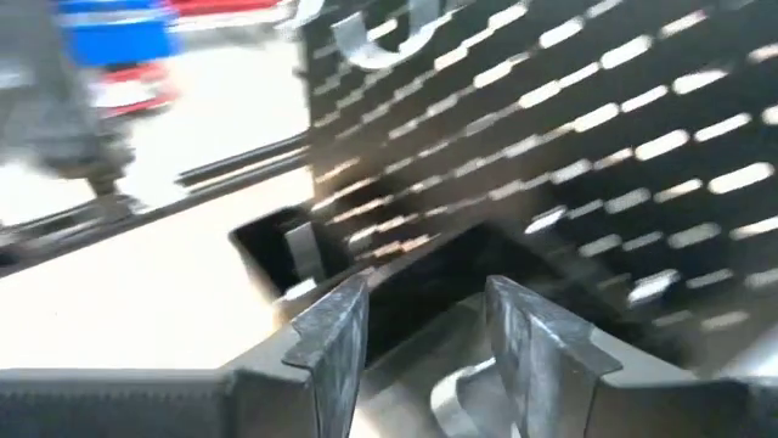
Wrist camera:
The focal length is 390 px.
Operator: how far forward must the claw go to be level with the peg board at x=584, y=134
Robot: 7.2 cm
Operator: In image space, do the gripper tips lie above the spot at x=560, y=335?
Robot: yes
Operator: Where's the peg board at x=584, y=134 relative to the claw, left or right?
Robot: right
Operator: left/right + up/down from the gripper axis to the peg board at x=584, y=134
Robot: 7.1 cm to the right, 3.2 cm up
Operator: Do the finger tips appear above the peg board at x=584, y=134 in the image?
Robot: no
